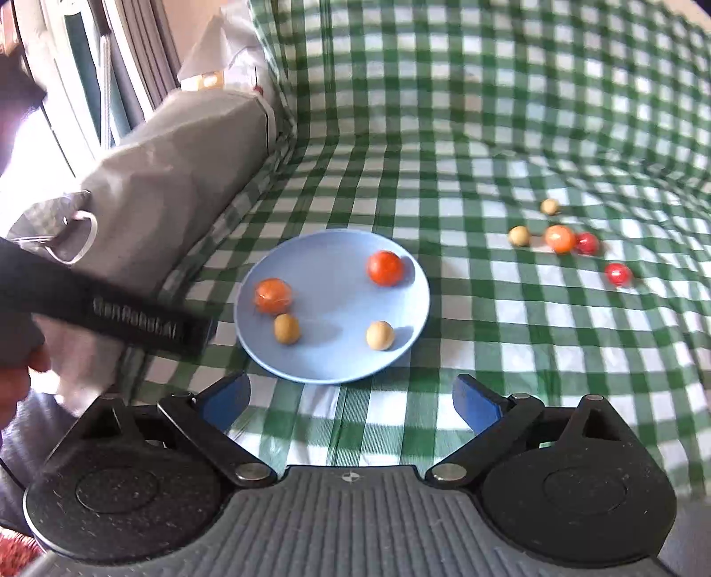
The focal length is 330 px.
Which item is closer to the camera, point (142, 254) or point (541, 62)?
point (142, 254)

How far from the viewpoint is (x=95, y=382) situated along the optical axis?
0.251 metres

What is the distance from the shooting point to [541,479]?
49mm

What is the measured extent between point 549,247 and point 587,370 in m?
0.179

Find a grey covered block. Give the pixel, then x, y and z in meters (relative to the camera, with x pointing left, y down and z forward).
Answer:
(177, 168), at (0.225, -0.166, 0.365)

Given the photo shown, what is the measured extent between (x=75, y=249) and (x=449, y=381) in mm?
388

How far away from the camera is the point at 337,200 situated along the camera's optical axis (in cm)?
47.6

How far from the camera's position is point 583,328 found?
0.299 m

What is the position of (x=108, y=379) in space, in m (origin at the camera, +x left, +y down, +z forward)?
(0.252, 0.085, 0.268)

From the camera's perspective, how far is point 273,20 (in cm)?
47.2

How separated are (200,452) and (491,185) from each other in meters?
0.520

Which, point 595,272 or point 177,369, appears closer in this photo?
point 177,369

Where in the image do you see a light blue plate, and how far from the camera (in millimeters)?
[337, 368], 298 millimeters

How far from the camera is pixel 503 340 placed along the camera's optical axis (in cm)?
30.6

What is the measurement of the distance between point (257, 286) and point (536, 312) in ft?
0.981

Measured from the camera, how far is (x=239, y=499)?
0.160 ft

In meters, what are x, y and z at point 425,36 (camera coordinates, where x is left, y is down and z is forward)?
(-0.132, -0.473, 0.454)

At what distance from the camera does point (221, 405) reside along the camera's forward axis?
102mm

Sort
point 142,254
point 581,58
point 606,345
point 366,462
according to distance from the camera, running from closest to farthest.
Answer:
point 366,462 → point 606,345 → point 142,254 → point 581,58
